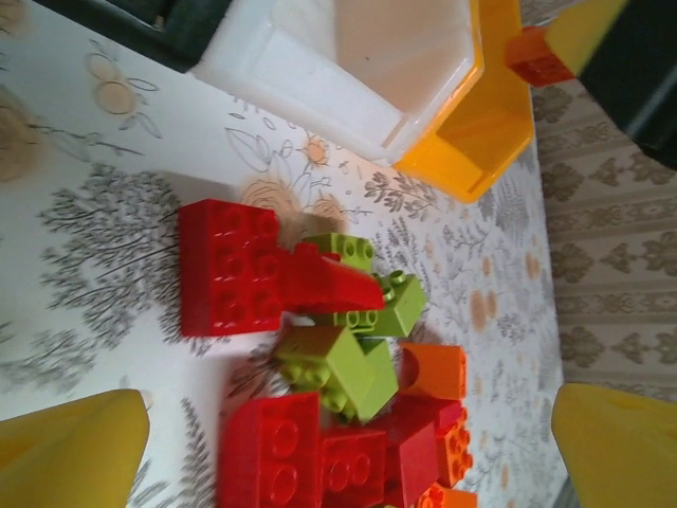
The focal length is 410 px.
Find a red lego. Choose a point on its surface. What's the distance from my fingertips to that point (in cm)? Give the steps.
Where the fingertips would meet: pixel (350, 405), depth ≈ 9.4 cm
Red lego: pixel (269, 447), depth ≈ 14.5 cm
Ahead = object depth - fingertip depth = 14.5 - 9.4 = 5.1 cm
Right of the fingertips ≈ -2.8 cm
Down from the fingertips ≈ 3.4 cm
Total distance = √(ahead² + right² + down²) = √(5.1² + (-2.8)² + 3.4²) = 6.7 cm
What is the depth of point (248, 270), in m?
0.15
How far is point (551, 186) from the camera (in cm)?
71.8
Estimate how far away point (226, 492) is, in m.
0.15
